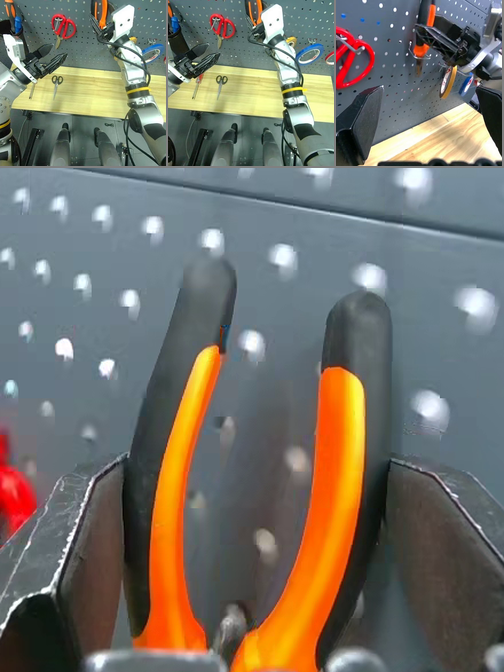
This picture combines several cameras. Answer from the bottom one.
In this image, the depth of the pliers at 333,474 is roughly 89 mm.
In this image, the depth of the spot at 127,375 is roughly 148 mm.
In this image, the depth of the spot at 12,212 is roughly 174 mm.
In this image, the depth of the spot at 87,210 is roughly 157 mm.
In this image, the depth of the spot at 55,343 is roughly 162 mm.
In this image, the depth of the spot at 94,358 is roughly 154 mm.
